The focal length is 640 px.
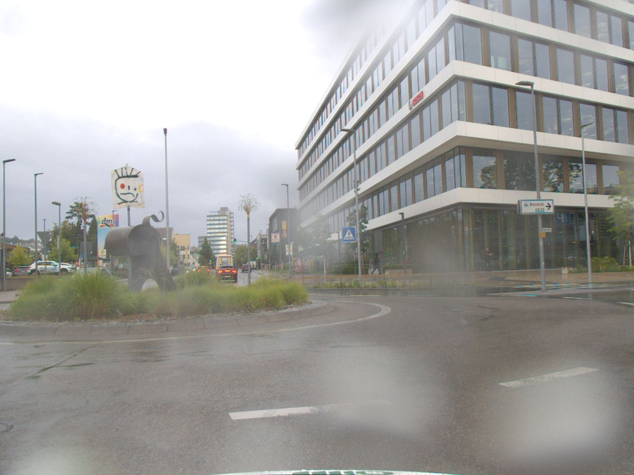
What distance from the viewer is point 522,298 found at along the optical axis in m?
20.6

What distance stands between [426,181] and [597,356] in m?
49.6

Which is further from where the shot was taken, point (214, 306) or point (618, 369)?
point (214, 306)

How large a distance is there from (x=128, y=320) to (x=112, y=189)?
5246 millimetres

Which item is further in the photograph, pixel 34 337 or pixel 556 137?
pixel 556 137

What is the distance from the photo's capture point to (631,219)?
136 ft

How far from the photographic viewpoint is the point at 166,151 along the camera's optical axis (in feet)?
112

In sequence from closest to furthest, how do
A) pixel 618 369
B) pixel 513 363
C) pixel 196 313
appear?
pixel 618 369
pixel 513 363
pixel 196 313

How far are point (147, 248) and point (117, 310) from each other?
3.67 meters

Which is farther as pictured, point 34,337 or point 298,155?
point 298,155

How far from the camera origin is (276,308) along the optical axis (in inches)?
615

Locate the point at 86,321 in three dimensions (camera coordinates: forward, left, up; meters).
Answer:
(14.46, 5.22, -1.82)

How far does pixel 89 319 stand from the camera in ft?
48.3

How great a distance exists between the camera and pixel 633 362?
795 cm

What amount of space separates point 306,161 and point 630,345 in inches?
1014

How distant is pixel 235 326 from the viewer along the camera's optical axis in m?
13.7

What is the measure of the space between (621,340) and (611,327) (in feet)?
5.39

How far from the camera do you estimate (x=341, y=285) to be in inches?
1339

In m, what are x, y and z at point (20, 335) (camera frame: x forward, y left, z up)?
(13.32, 6.20, -1.95)

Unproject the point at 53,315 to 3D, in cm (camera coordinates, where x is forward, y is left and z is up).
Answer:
(1453, 601, -169)

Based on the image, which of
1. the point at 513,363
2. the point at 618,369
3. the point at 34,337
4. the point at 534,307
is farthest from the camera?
the point at 534,307

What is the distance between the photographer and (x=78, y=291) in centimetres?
1456

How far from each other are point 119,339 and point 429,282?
885 inches
